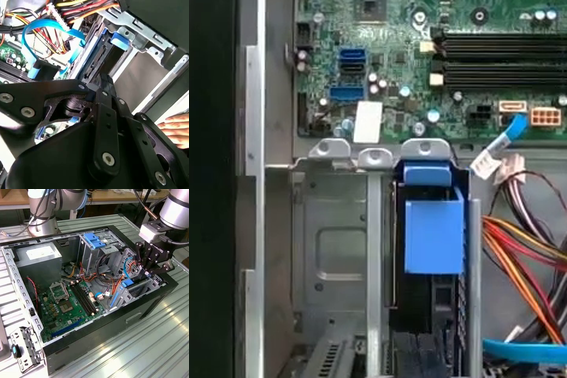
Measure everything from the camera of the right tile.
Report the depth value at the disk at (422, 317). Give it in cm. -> 17.6 cm.
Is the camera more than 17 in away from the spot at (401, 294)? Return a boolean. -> False
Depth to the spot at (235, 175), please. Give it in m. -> 0.158 m.
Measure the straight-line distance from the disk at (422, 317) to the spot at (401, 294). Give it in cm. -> 1.2 cm.
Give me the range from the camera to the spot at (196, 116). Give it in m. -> 0.156 m.
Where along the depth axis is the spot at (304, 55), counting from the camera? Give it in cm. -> 29.9 cm.
